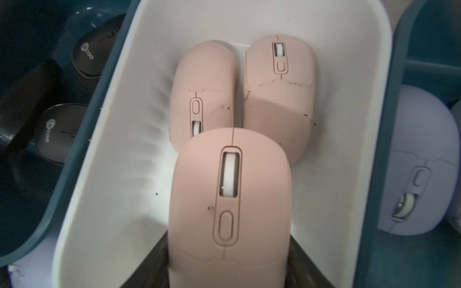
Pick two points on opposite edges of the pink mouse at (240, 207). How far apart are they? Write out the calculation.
Physical size ~ 5.4 cm
Edges: (169, 207), (291, 207)
Size in the image = 291 - 169 = 122 px
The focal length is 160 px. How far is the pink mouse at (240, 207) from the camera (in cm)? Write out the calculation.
Depth = focal length * physical size / size in the image = 160 * 5.4 / 122 = 7.1 cm
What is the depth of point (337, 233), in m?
0.086
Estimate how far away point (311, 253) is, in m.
0.072
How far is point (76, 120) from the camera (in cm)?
14.8
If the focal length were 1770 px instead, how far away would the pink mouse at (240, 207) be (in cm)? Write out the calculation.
Depth = focal length * physical size / size in the image = 1770 * 5.4 / 122 = 78.3 cm
